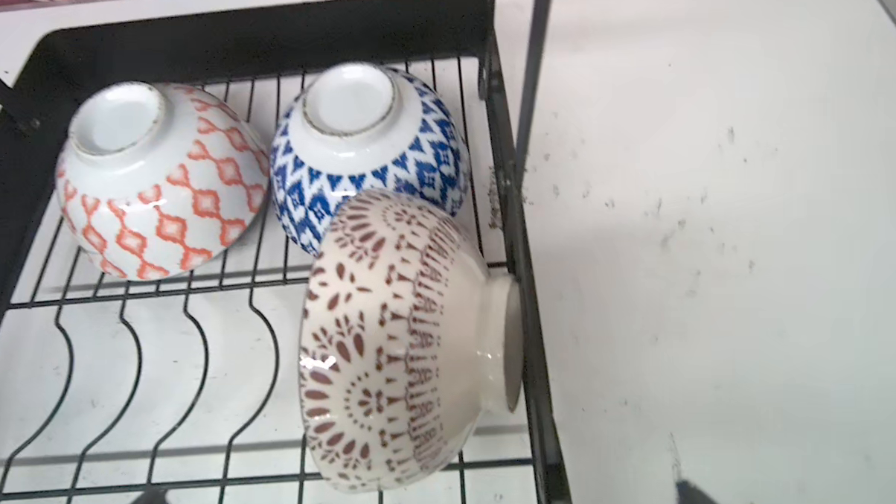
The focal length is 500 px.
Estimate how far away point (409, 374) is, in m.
0.159
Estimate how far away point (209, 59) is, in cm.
33.8
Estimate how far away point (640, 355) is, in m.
0.257
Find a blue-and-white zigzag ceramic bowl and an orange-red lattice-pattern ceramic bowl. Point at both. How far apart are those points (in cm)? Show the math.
Blue-and-white zigzag ceramic bowl: at (377, 150), depth ≈ 24.1 cm
Orange-red lattice-pattern ceramic bowl: at (167, 190), depth ≈ 25.0 cm
Difference across the image ≈ 10.7 cm
Depth difference = 25.0 − 24.1 = 0.9 cm
Distance = √(difference across the image² + depth difference²) = √(10.7² + 0.9²) = 10.7 cm
